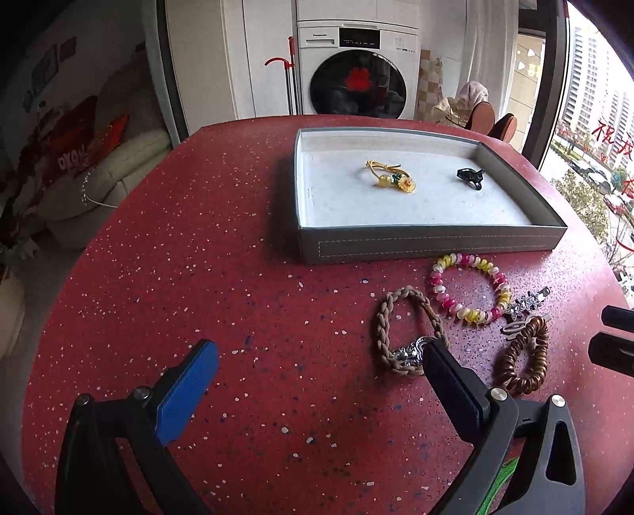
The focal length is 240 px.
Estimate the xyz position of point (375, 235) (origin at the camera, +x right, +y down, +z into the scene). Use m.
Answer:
(0.037, -0.024, 0.159)

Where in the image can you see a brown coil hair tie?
[523,357]

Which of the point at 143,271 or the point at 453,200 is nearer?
the point at 143,271

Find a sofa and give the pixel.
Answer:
(99,186)

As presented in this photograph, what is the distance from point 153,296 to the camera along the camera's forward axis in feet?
0.556

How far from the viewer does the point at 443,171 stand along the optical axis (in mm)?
272

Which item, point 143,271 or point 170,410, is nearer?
point 170,410

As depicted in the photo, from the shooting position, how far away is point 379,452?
0.101m

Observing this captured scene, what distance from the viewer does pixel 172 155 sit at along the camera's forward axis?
37.2cm

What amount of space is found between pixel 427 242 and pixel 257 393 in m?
0.154

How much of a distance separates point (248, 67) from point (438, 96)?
103.7 cm

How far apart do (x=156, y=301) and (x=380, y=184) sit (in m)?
0.240

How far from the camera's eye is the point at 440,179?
0.847ft

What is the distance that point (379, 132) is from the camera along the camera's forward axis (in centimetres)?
29.1

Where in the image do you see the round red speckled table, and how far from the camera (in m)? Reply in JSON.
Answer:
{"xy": [198, 277], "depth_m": 0.180}

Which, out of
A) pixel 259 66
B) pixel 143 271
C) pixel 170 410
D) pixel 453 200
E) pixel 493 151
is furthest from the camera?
pixel 259 66

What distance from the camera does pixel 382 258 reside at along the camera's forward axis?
0.589 feet

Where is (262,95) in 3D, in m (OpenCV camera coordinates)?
(-0.304, -0.938, 1.036)

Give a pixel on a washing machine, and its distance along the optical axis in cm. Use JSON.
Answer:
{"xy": [357, 67], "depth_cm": 88.1}

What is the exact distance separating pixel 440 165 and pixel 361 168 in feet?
0.387

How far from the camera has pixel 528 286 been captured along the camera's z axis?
0.528 ft

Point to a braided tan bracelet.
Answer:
[408,329]

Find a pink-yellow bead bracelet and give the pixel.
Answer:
(470, 287)
